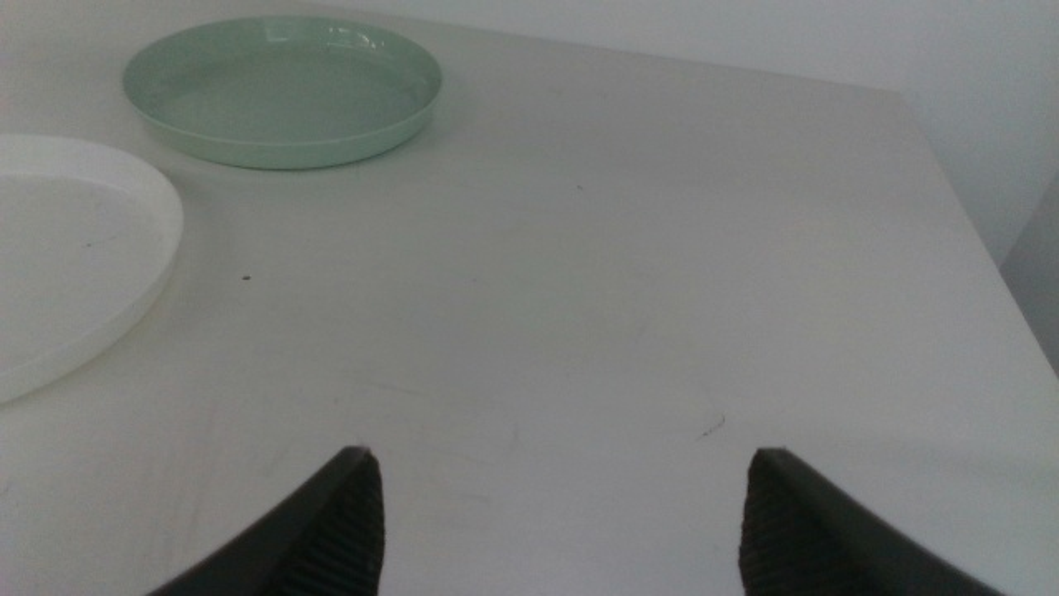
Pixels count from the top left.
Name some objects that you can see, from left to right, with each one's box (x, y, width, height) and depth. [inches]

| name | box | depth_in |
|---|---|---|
| white plate | [0, 134, 182, 268] | 13.7 |
| green plate | [122, 17, 320, 152] | 18.8 |

